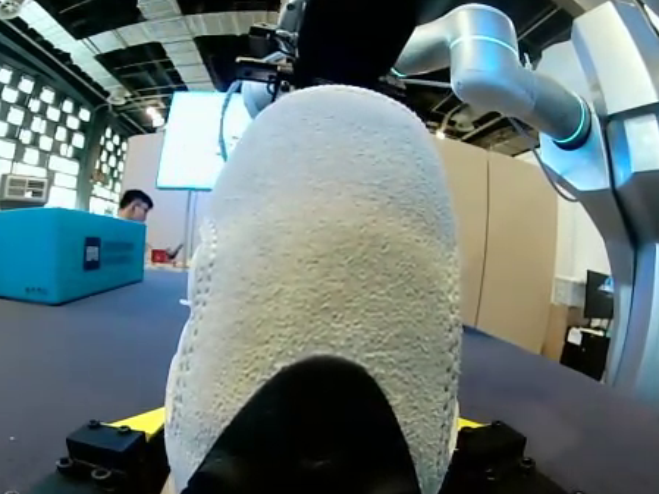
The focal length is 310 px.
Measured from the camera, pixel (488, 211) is 2348 millimeters away.
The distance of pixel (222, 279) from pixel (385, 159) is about 46 millimeters.
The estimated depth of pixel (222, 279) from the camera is 62 millimeters.
